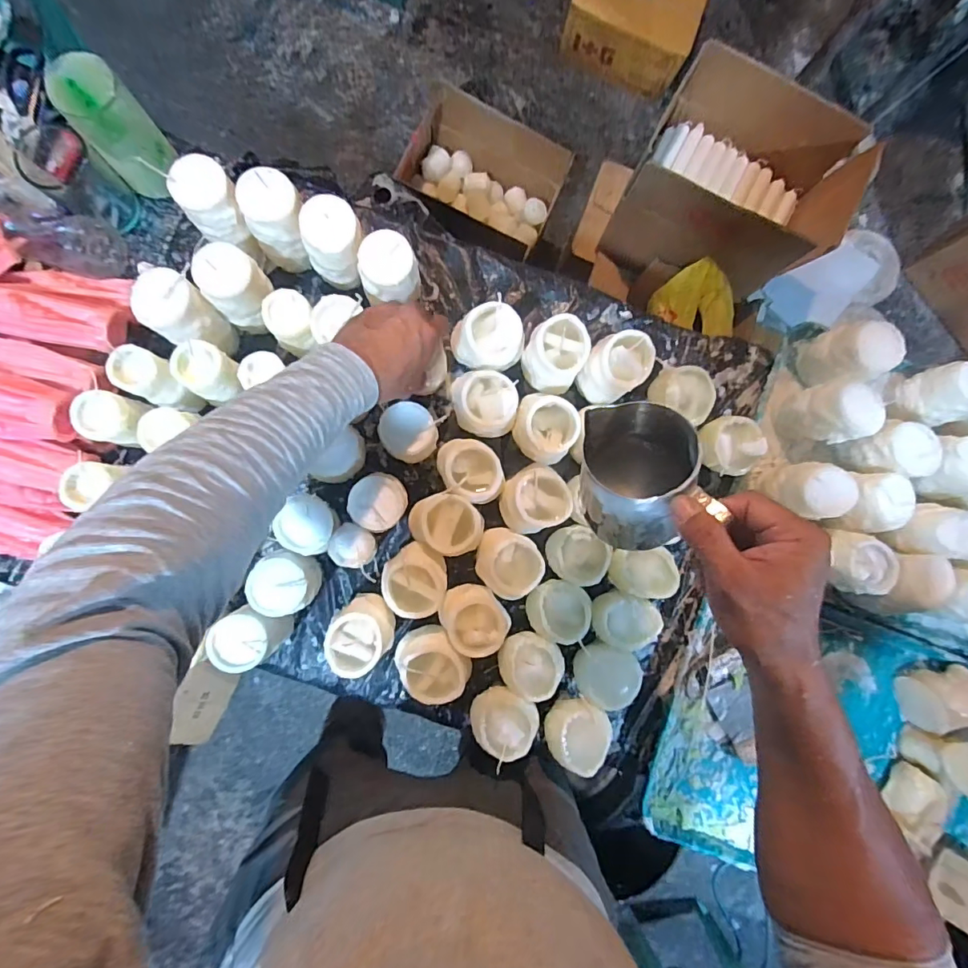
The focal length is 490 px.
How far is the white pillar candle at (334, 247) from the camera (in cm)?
55.6
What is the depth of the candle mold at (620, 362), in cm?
56.1
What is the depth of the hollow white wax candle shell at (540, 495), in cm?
58.2
